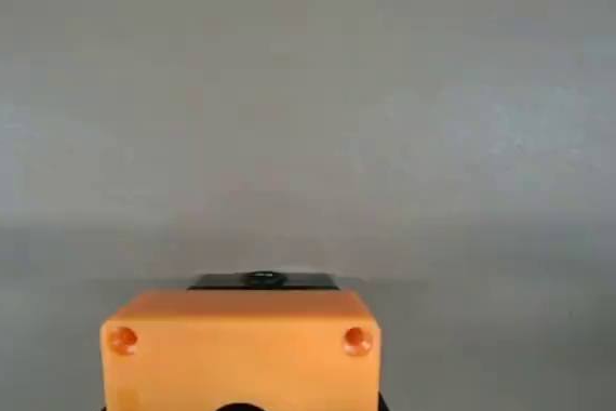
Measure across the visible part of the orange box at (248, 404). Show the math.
Physical size ≈ 7.5 cm
Edge pixels: (106, 404), (376, 404)
Size in pixels = 376 − 106 = 270 px
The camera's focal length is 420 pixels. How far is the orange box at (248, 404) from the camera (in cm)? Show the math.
Depth = focal length × physical size / size in pixels = 420 × 7.5 / 270 = 11.7 cm
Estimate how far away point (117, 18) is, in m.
0.199
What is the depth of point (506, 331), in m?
0.222
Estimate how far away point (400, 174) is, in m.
0.210
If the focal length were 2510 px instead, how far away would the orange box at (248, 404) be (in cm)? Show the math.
Depth = focal length × physical size / size in pixels = 2510 × 7.5 / 270 = 69.7 cm
